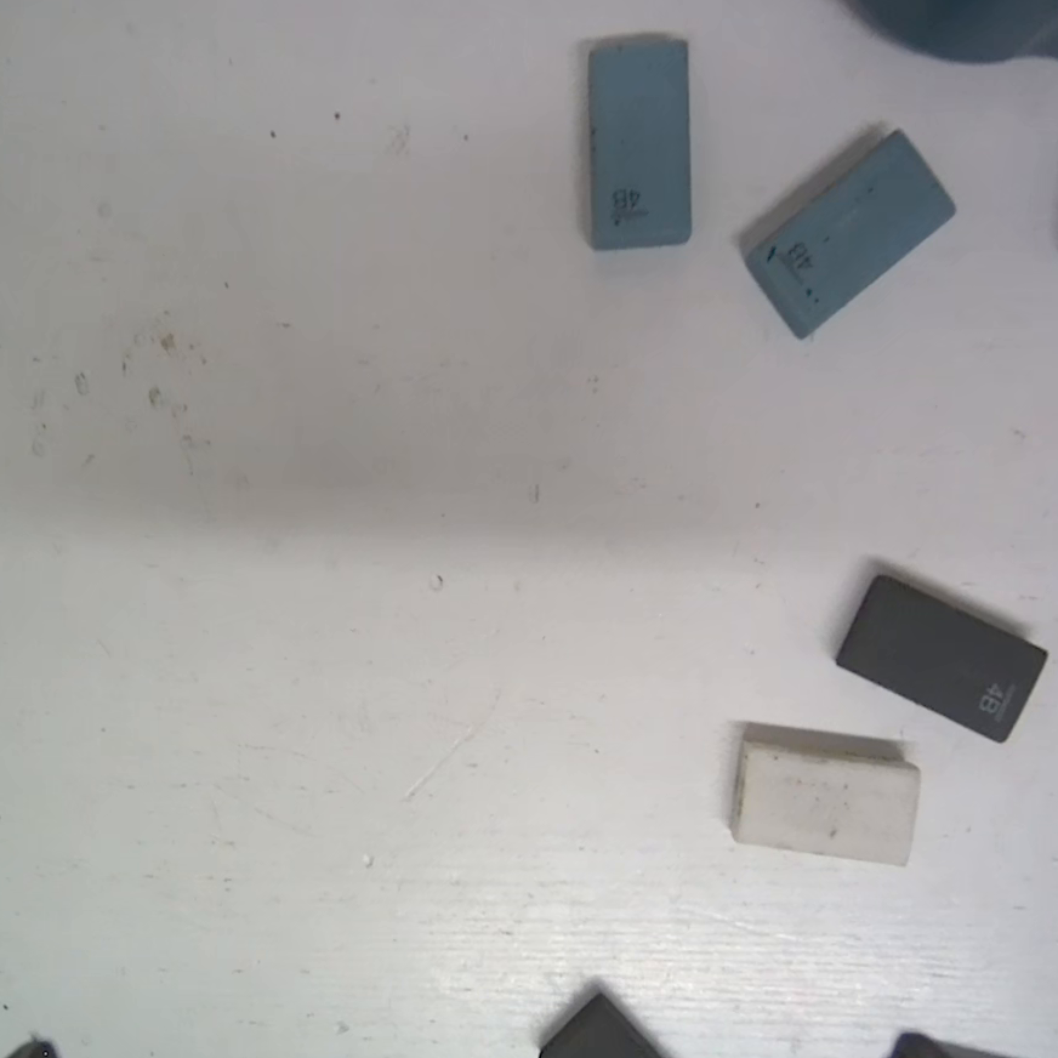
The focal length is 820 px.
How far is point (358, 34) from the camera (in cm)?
21.9
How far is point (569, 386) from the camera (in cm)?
22.0
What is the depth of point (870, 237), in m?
0.204
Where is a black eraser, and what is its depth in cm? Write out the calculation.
Pixel: (921, 647)
Opposite edges: (855, 615), (1027, 698)
Size in pixels = √((1027 - 855)² + (698 - 615)²) = 191 px
Actual size ≈ 4.6 cm
Depth = focal length × actual size / size in pixels = 820 × 4.6 / 191 = 19.7 cm
